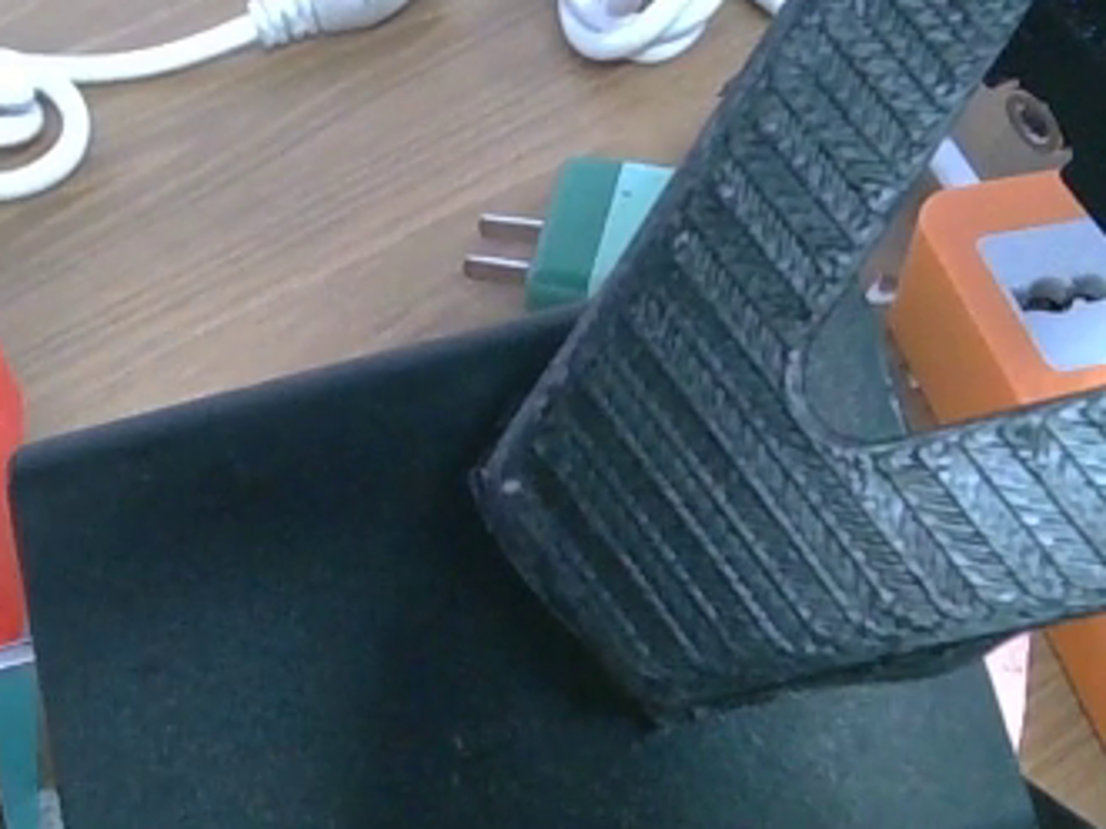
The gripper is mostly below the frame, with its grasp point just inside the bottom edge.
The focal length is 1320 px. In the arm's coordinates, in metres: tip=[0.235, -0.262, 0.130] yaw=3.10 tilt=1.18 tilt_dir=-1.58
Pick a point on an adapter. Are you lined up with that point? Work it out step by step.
Adapter: at (365, 740)
Spot straight below the gripper: (436, 821)
Error right in the image ≈ -0.001 m
Error up in the image ≈ -0.009 m (measured parallel to the ground, though from here the point appears above the landing spot)
Image right, in the arm's axes = (cos(yaw), sin(yaw)) = (cos(3.10), sin(3.10)) = (-0.999, 0.042)
Image up, in the arm's axes = (-sin(yaw), cos(yaw)) = (-0.042, -0.999)
Move = error right * image right + error up * image up = -0.001 * (-0.999, 0.042) + (-0.009) * (-0.042, -0.999) = (0.001, 0.009) m
New position = tip + move = (0.235, -0.262) + (0.001, 0.009) = (0.236, -0.253) m
Length of the move = sqrt(0.001^2 + 0.009^2) = 0.009 m
Lined up (within 0.02 m)? 0.009 < 0.02, so yes
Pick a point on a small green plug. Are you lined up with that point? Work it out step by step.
Small green plug: at (583, 222)
Spot straight below the gripper: (436, 821)
Error right in the image ≈ 0.024 m
Error up in the image ≈ 0.158 m
Image right, in the arm's axes = (cos(yaw), sin(yaw)) = (cos(3.10), sin(3.10)) = (-0.999, 0.042)
Image up, in the arm's axes = (-sin(yaw), cos(yaw)) = (-0.042, -0.999)
Move = error right * image right + error up * image up = 0.024 * (-0.999, 0.042) + 0.158 * (-0.042, -0.999) = (-0.031, -0.157) m
New position = tip + move = (0.235, -0.262) + (-0.031, -0.157) = (0.204, -0.419) m
Length of the move = sqrt((-0.031)^2 + (-0.157)^2) = 0.160 m
Lined up (within 0.02 m)? 0.160 >= 0.02, so no
